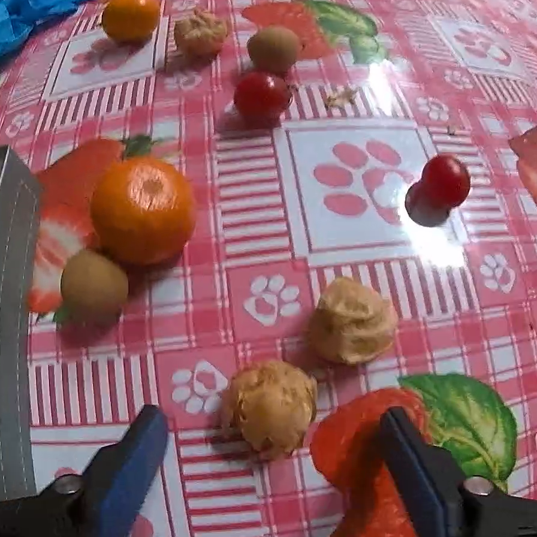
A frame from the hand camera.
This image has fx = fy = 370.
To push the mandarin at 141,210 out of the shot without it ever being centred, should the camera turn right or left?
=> right
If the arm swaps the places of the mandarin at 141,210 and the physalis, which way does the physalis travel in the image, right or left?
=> left
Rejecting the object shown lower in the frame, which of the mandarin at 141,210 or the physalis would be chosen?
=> the mandarin
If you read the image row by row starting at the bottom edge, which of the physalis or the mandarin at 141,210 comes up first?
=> the physalis
